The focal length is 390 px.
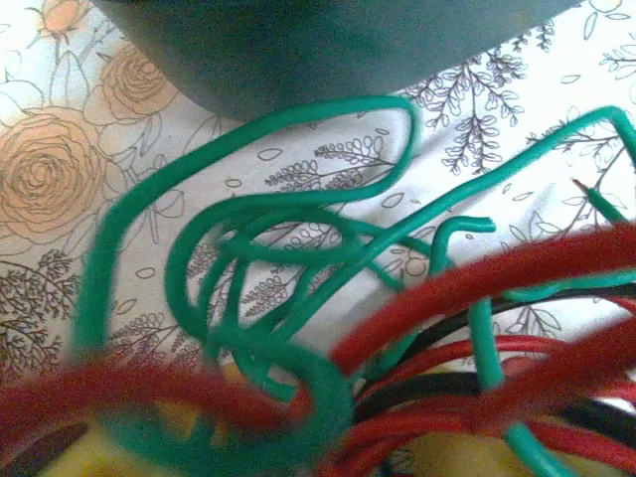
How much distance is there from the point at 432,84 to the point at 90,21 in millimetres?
110

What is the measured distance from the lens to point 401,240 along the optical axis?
0.102 meters

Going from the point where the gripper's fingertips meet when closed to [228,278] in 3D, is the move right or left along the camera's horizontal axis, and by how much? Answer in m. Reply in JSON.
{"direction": "left", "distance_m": 0.027}

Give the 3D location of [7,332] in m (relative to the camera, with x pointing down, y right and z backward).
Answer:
(0.026, -0.087, -0.106)

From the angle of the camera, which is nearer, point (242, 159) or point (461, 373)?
point (461, 373)

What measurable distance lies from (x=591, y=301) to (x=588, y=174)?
33 millimetres

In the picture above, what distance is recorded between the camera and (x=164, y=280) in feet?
0.343

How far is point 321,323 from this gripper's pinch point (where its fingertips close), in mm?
14

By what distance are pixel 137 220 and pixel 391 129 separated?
0.076 m

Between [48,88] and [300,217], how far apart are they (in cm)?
9.1

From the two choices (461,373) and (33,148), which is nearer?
(461,373)

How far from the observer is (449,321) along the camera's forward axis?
0.310ft

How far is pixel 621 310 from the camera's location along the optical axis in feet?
0.311

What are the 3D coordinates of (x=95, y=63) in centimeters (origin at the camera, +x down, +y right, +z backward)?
(-5.5, -7.1, -12.0)

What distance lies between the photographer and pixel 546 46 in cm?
10.9

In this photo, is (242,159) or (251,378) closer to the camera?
(251,378)

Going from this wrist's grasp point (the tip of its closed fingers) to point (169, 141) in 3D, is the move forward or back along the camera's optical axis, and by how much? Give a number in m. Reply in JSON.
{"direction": "forward", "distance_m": 0.019}

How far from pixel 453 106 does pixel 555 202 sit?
0.037m

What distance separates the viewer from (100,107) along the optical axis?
117mm

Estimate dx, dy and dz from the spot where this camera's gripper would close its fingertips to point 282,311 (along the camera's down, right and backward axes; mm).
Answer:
(-16, -12, -7)

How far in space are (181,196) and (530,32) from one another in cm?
11.1

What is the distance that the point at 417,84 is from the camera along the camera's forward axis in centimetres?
11.0

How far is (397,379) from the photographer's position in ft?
0.281

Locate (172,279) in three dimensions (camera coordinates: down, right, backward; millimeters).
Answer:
(11, -40, -103)

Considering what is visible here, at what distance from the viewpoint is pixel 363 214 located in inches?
4.11
